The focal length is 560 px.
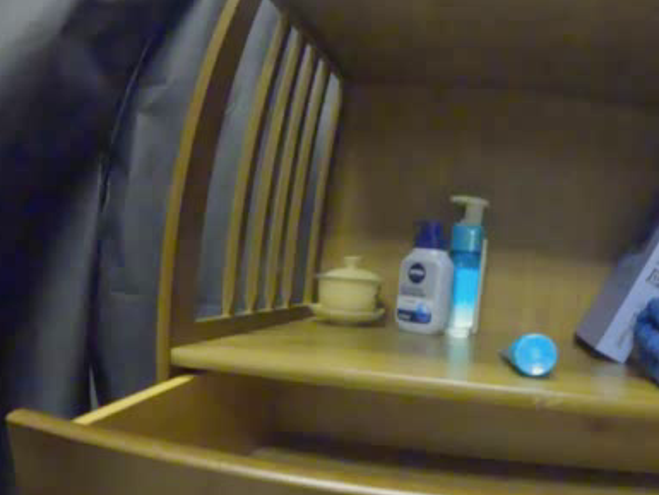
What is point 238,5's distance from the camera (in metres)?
0.42

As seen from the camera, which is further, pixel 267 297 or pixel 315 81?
pixel 315 81

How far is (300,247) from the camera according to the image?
68.9 centimetres

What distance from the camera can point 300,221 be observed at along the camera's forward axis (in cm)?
65.4

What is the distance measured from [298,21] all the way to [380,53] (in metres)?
0.13

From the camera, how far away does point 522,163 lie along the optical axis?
2.267ft

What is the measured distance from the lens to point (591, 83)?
61.1cm

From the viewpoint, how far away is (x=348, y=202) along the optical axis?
74.1 centimetres

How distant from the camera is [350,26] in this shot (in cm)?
56.7

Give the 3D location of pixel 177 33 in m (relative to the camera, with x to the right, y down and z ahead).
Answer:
(-0.280, -0.413, 0.845)

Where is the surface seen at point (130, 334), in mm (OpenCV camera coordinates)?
(-297, 123, 784)

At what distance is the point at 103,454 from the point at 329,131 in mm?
585

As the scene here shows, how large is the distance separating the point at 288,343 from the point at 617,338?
0.31 meters

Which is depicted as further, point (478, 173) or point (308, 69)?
point (478, 173)

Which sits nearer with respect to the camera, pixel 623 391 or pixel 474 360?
pixel 623 391

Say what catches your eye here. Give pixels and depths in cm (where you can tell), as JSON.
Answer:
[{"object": "cup", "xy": [529, 355], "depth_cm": 36.2}, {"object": "countertop", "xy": [374, 358]}]

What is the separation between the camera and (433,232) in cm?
61.5

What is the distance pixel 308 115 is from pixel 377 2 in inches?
7.21
